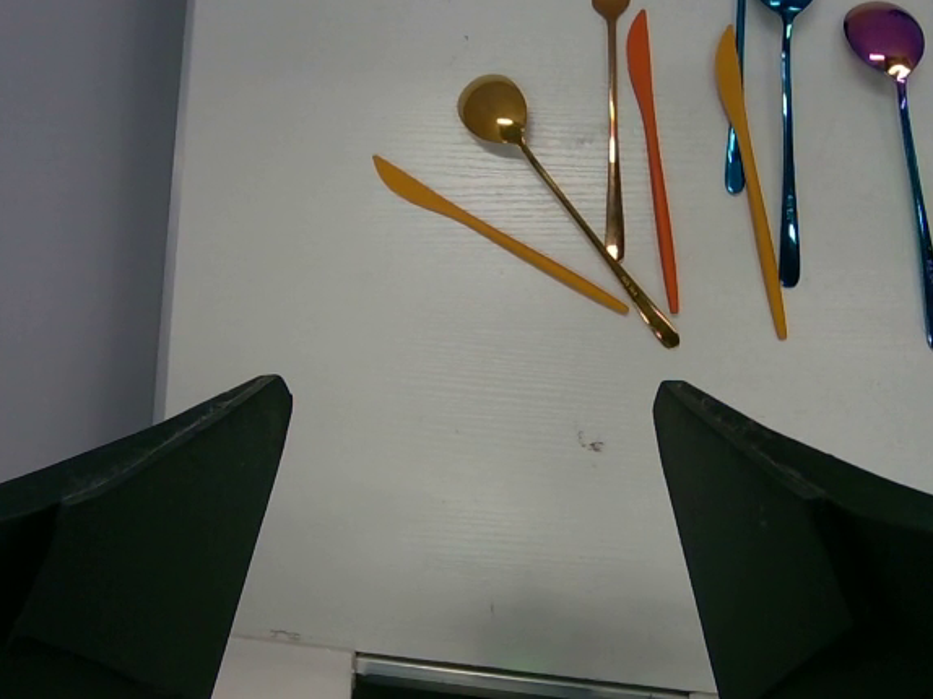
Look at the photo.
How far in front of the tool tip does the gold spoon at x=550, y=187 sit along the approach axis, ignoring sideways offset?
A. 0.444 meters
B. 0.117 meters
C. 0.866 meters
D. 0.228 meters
D.
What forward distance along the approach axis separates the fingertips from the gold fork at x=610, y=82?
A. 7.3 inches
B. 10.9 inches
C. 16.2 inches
B.
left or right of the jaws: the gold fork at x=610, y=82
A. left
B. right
B.
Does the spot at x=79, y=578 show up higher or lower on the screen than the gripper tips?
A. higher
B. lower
B.
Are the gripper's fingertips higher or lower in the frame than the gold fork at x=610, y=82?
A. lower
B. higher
A.
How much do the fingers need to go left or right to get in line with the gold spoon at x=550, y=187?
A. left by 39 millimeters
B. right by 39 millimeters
B.
